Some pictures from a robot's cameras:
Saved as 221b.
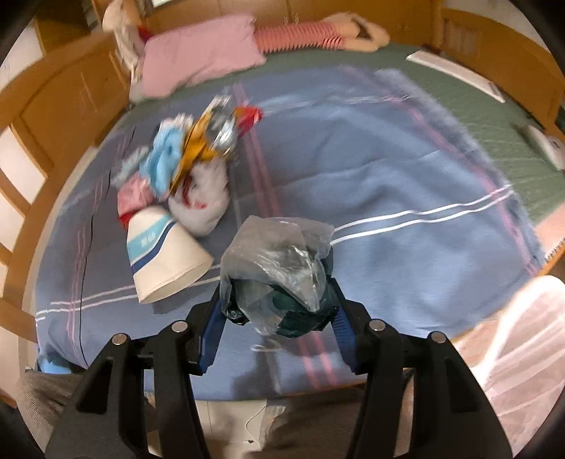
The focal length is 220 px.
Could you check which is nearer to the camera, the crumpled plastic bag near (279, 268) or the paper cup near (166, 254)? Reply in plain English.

The crumpled plastic bag.

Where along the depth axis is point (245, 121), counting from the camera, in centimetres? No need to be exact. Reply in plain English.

I'd estimate 34 cm.

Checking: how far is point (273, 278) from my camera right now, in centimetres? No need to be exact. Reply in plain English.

About 9 cm from the camera.

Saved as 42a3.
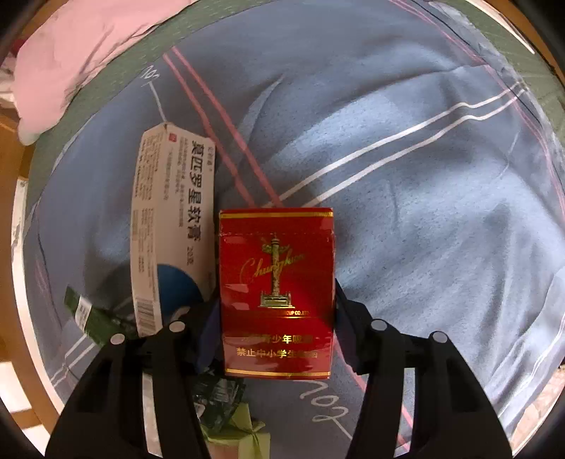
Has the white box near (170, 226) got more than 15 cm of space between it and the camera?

No.

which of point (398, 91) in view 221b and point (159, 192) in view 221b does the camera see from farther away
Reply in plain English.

I'd go with point (398, 91) in view 221b.

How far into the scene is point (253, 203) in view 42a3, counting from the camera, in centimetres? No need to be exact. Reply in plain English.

Approximately 13 cm.

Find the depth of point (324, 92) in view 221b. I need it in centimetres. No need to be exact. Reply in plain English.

40 cm or so.

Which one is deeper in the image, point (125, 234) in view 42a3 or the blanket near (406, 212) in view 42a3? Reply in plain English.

Point (125, 234) in view 42a3 is deeper.

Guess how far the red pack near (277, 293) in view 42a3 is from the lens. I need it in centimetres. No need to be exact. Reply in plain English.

10 cm or so.

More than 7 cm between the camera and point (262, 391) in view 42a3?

Yes.

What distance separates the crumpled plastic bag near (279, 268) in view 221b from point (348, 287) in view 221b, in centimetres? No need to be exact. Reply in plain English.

It comes to 12 cm.

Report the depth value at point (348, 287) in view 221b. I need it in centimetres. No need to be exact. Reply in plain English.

Around 18 cm.

